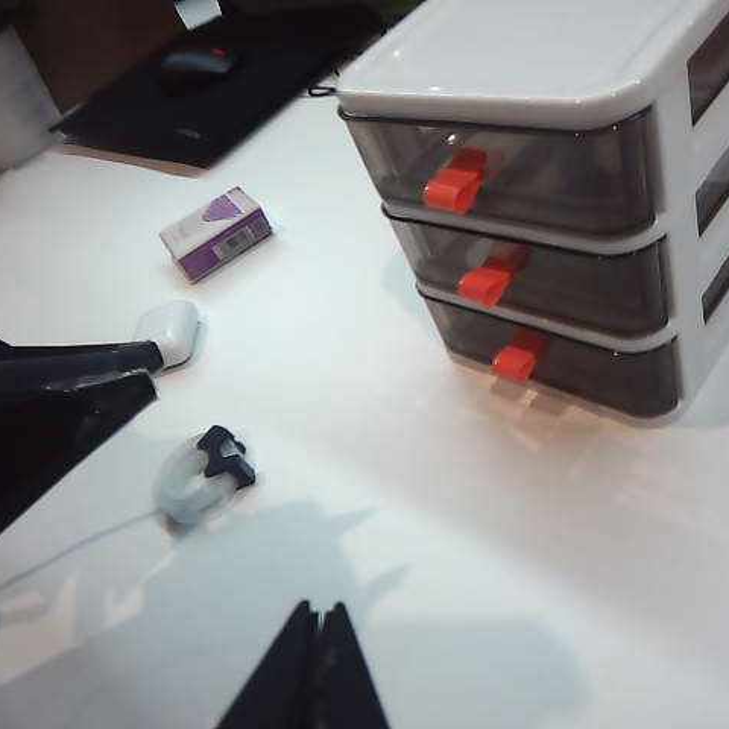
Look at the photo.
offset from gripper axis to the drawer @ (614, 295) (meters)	right 0.09, down 0.03
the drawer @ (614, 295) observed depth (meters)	0.26
